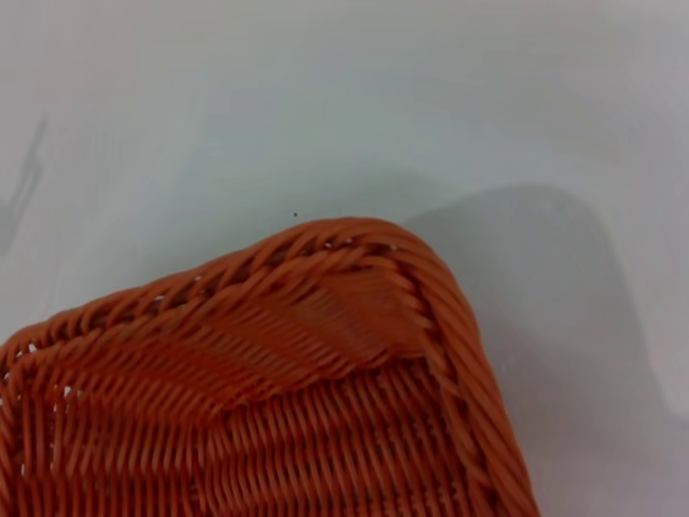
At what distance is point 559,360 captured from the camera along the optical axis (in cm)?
24.4

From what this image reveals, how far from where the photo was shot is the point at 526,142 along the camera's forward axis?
26.4 centimetres

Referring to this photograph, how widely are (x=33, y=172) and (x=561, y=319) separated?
0.330m

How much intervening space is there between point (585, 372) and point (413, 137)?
0.398 feet

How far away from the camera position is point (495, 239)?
0.262 meters

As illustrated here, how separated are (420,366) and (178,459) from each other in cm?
12.3

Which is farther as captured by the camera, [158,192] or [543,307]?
[158,192]

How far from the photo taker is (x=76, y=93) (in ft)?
1.327

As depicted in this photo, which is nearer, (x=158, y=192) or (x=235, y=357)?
(x=235, y=357)

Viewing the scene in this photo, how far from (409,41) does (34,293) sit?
262mm

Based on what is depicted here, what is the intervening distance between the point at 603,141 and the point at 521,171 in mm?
32

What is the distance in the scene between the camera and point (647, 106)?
0.247 meters

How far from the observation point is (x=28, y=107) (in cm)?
42.4

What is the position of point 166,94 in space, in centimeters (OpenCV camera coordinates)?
(-10.4, -9.3, 36.7)

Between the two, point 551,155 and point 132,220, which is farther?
point 132,220

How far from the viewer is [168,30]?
376mm

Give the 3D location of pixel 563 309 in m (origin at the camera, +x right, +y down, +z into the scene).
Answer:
(0.080, 0.019, 0.246)

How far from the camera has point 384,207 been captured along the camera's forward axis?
28.7cm

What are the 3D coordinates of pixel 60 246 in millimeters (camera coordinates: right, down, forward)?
(-171, -8, 386)

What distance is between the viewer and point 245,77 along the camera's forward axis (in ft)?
1.118
